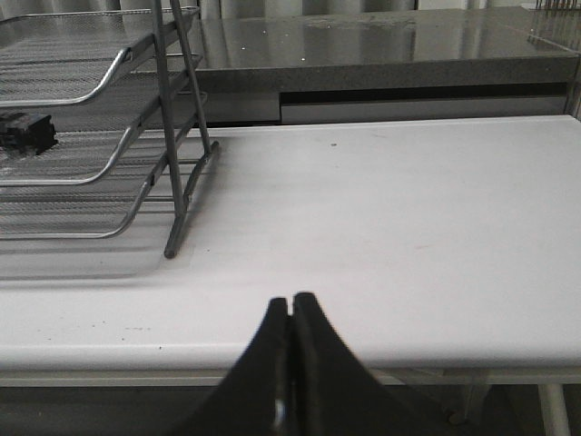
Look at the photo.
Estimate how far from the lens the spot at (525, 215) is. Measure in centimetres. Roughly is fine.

47 cm

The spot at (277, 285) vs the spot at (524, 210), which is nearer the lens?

the spot at (277, 285)

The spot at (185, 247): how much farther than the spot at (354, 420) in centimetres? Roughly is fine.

39 cm

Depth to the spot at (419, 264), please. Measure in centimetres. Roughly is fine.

41 cm

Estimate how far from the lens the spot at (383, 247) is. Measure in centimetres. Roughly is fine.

44 cm

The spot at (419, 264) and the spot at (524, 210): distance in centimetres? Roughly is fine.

16 cm

